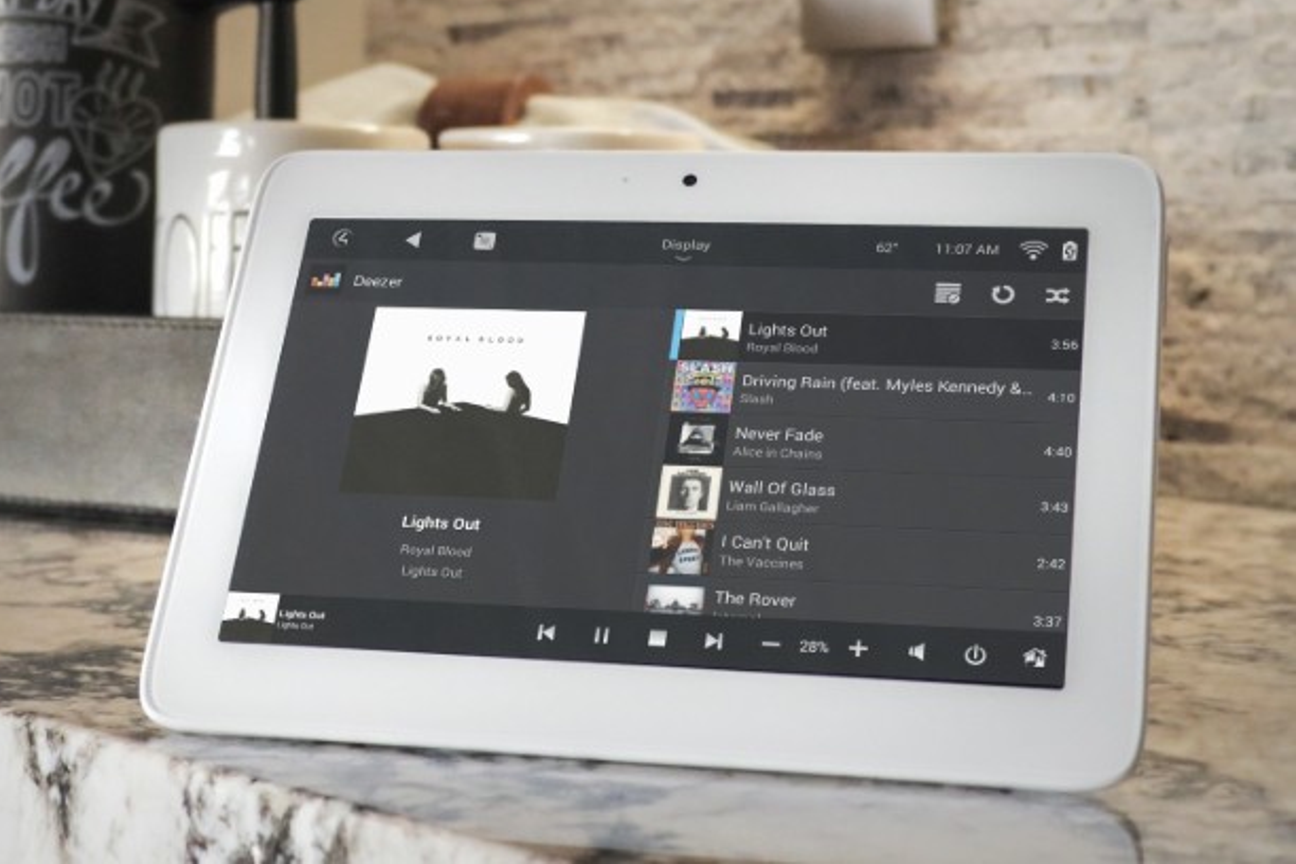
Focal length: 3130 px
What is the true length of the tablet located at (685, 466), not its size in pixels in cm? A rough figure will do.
20
